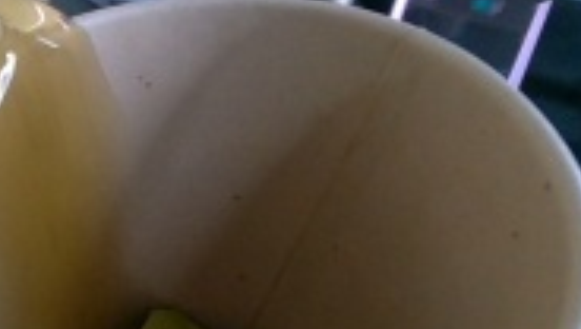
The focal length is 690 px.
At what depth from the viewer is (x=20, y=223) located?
0.088 meters

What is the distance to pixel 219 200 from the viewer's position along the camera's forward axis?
0.411 feet

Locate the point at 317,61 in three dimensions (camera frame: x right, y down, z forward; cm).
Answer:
(0.3, -1.4, 10.0)

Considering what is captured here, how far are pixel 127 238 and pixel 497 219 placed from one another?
66 mm

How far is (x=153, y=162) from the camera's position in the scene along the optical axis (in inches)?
4.48

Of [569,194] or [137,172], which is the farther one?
[137,172]

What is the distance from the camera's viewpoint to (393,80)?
3.81 inches

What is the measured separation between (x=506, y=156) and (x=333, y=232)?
0.040 metres

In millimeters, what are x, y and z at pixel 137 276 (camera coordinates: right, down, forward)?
(-31, 23, 135)

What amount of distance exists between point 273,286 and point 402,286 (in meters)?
0.040

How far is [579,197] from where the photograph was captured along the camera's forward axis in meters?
0.075

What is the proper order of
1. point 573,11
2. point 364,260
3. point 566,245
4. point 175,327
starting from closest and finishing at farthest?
point 566,245 → point 364,260 → point 175,327 → point 573,11

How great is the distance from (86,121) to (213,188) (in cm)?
3.3

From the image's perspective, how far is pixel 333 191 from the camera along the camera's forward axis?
0.114 m

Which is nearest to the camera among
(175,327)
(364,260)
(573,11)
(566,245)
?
(566,245)

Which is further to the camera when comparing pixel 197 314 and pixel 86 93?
pixel 197 314

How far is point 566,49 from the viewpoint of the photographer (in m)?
1.908

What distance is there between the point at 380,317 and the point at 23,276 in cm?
5.8

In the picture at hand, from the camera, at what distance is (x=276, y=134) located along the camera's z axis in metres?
0.112

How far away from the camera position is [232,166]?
0.389 ft

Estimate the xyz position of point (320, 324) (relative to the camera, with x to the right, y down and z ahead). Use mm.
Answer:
(6, 31, 136)

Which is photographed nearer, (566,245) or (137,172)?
(566,245)
